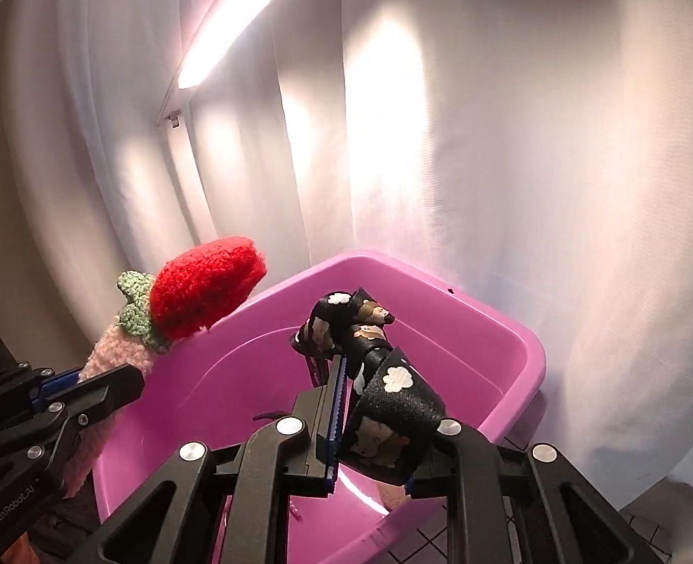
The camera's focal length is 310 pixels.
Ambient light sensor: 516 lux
### Between the pink plastic tub at (493, 350) and the surface at (231, 83), what's the distance, in centimetres? Return JSON.
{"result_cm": 44}

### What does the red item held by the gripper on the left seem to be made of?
Fuzzy yarn, probably crocheted

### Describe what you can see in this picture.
Two black robot grippers, one holding a dark patterned fabric item and the other a fuzzy red, green and pale pink item, are at a pink plastic tub in front of white curtains.

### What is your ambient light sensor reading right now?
516 lux

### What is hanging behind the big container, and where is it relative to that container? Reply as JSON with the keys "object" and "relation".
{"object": "white curtain", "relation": "behind the container"}

